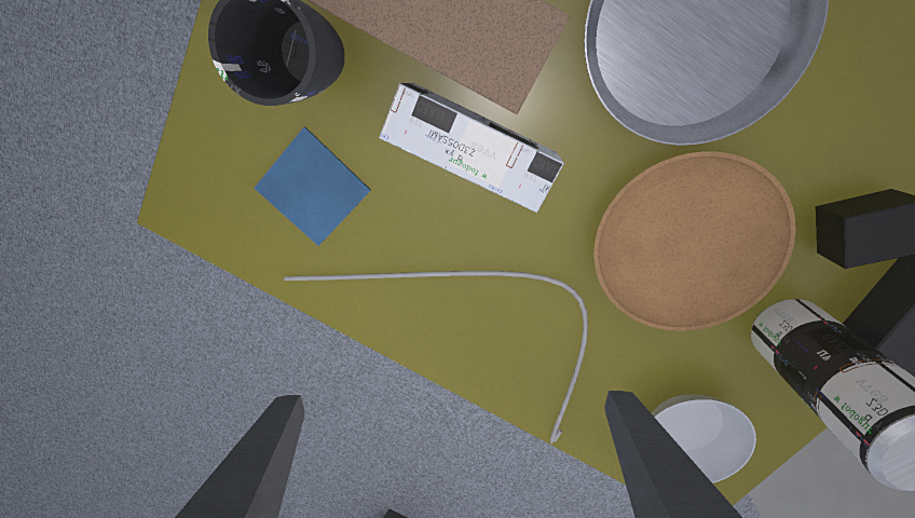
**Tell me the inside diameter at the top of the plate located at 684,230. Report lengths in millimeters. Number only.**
129

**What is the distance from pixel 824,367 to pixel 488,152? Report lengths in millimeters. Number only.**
246

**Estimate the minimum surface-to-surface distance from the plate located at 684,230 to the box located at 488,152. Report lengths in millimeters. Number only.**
48

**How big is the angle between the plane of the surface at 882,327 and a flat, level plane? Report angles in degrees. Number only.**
90

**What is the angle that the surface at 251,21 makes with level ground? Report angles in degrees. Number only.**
85

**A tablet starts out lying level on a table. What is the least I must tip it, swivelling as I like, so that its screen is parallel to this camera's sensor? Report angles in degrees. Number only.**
22

